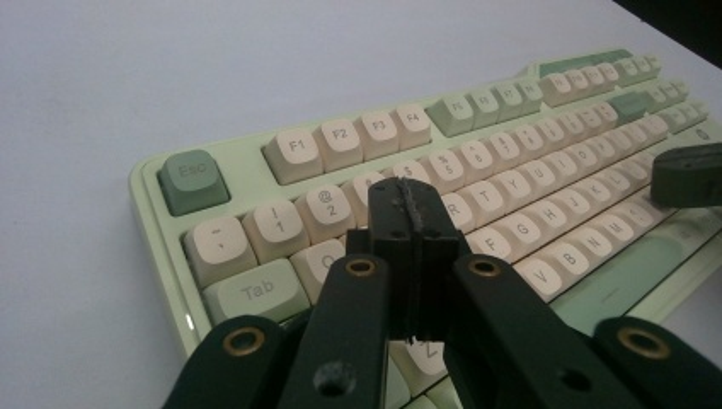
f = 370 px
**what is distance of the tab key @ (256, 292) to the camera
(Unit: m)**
0.107 meters

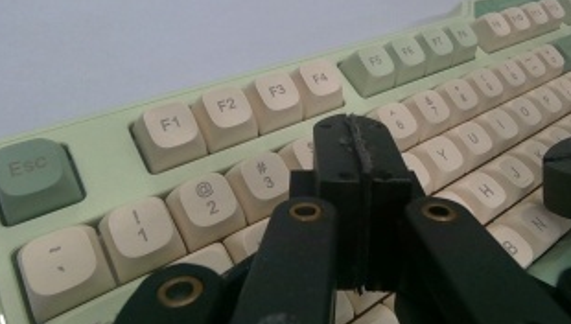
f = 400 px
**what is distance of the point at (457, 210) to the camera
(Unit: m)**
0.072 meters

